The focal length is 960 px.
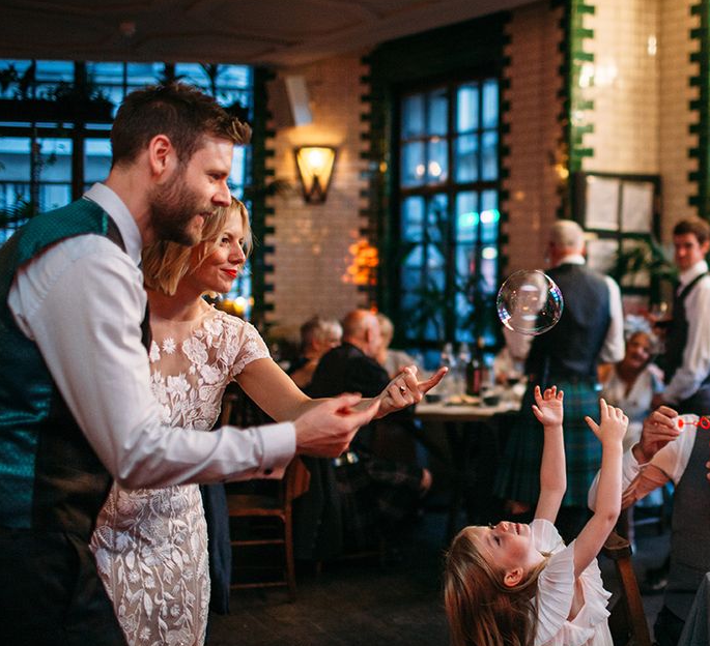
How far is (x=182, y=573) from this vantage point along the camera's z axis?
2112 mm

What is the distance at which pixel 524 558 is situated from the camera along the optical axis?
221 cm

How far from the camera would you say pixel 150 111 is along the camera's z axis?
5.16 ft

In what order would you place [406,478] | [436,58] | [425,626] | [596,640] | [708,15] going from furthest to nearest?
[436,58]
[708,15]
[406,478]
[425,626]
[596,640]

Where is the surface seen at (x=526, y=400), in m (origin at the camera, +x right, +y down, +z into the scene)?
(0.84, 0.38, 4.72)

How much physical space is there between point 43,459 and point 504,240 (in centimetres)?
596

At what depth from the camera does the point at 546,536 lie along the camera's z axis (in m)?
2.29

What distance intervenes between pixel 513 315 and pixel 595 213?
3.90 m

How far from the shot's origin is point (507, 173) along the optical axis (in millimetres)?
7133

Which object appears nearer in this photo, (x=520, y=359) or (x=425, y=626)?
(x=425, y=626)

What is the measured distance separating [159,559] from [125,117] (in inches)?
38.9

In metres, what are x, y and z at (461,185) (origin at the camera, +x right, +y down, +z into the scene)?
(0.87, -1.12, 7.79)

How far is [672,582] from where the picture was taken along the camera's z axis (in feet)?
8.15

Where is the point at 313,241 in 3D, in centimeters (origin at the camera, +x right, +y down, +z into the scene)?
(-36, -70, 825)

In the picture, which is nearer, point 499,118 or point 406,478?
point 406,478

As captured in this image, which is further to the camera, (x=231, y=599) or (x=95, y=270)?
(x=231, y=599)

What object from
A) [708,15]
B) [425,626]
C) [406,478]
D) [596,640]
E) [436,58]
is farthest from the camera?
[436,58]

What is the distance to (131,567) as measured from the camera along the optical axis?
6.71 ft

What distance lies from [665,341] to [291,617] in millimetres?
2442

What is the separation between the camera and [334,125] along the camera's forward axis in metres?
8.26

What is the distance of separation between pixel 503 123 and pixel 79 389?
6.19 meters

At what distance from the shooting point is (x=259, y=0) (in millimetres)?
6083

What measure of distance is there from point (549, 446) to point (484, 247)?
5.35m
